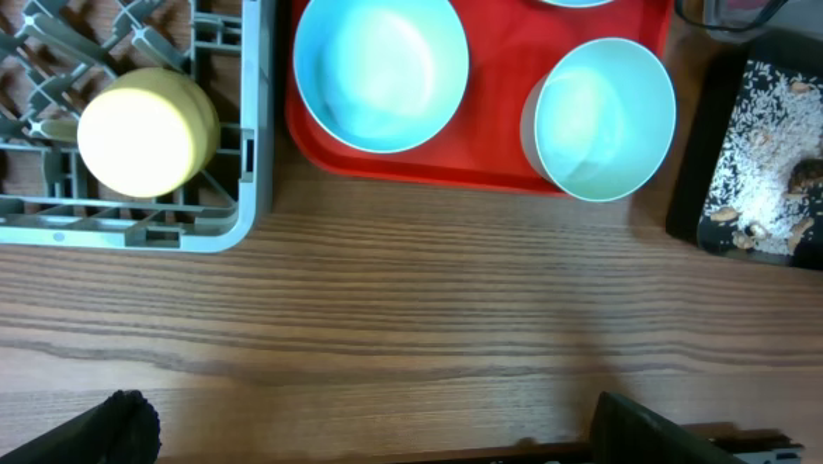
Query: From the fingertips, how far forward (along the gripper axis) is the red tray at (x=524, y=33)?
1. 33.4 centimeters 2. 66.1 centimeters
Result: 1
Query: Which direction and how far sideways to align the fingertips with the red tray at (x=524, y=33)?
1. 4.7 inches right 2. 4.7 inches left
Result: 1
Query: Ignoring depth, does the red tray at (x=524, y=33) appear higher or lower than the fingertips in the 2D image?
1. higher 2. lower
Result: 1
